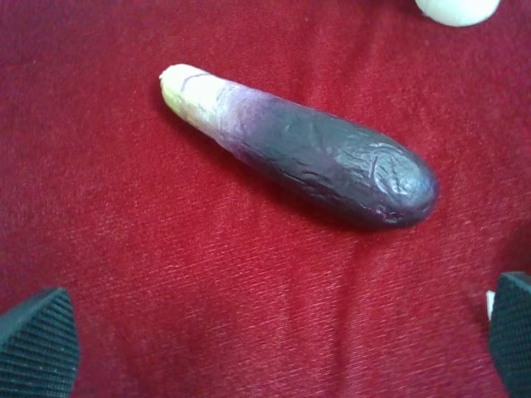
width of the eggplant in scene ... 37 mm
length (the eggplant) ... 156 mm
the eggplant depth ... 219 mm
